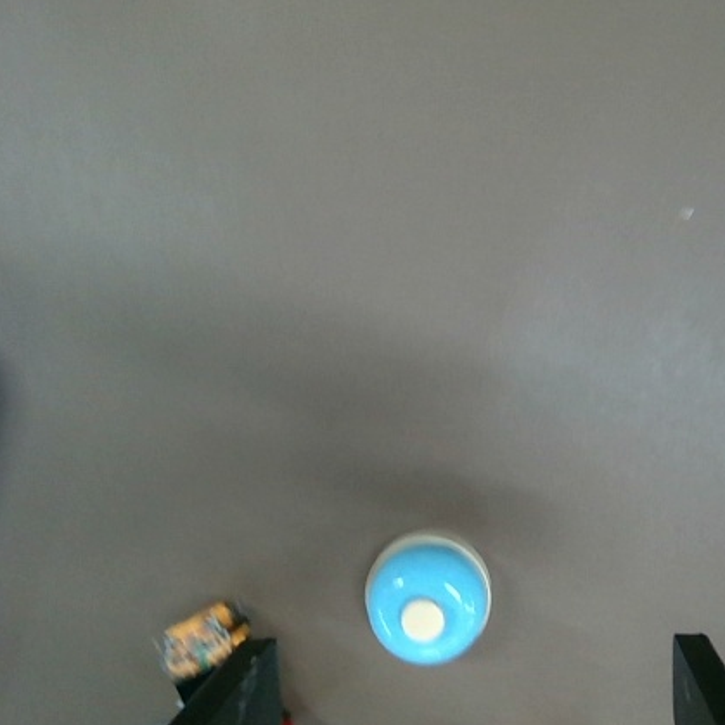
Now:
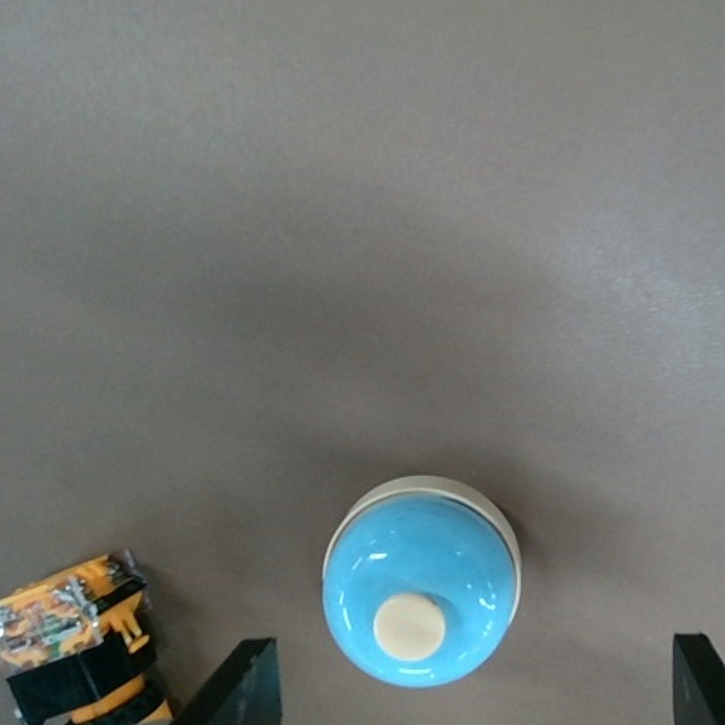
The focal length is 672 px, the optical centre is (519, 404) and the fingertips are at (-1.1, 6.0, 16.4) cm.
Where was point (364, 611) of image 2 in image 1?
[394, 615]
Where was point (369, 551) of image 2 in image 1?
[393, 579]
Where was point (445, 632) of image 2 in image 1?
[445, 622]
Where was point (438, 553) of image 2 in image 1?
[436, 576]
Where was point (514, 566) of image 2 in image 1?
[484, 580]
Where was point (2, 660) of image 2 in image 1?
[170, 670]
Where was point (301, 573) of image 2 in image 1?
[352, 601]
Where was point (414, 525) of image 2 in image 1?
[419, 561]
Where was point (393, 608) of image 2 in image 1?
[411, 610]
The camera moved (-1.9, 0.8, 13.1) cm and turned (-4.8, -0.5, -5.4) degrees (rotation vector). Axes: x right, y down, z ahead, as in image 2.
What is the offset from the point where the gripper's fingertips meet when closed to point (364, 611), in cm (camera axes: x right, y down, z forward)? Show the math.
Same point in image 1: (394, 615)
Lens distortion: small
Corrected for the turn = (394, 615) rotated by (4.8, 0.5, 5.4) degrees = (386, 542)
Disparity in y = 542 − 611 = -69 px
Pixels from centre = 542 − 404 = 138 px
Depth = (focal length × move down − pixels from centre × move ahead) / disparity = (672 × 0.8 − 138 × 13.1) / (-69) = (537.6 − 1807.8) / (-69) = -1270.2 / (-69) = 18.4 cm
Right of the camera = (x − centre x) × depth / focal length = (364 − 519) × 18.4 / 672 = -4.2 cm
Down from the camera = (y − centre y) × depth / focal length = (611 − 404) × 18.4 / 672 = 5.7 cm
Offset = (right, down, depth) − fingertips = (-4.2, 5.7, 18.4) − (-1.1, 6.0, 16.4) = (-3.1, -0.3, 2.0) cm
Between the fingers? no
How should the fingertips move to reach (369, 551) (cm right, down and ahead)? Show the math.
Same point in image 1: (393, 579)
Lens distortion: small
Corrected for the turn = (393, 579) rotated by (4.8, 0.5, 5.4) degrees = (388, 508)
Disparity in y = 508 − 551 = -43 px
Pixels from centre = 508 − 404 = 104 px
Depth = (focal length × move down − pixels from centre × move ahead) / disparity = (672 × 0.8 − 104 × 13.1) / (-43) = (537.6 − 1362.4) / (-43) = -824.8 / (-43) = 19.2 cm
Right of the camera = (x − centre x) × depth / focal length = (369 − 519) × 19.2 / 672 = -4.3 cm
Down from the camera = (y − centre y) × depth / focal length = (551 − 404) × 19.2 / 672 = 4.2 cm
Offset = (right, down, depth) − fingertips = (-4.3, 4.2, 19.2) − (-1.1, 6.0, 16.4) = (-3.2, -1.8, 2.8) cm
Between the fingers? no
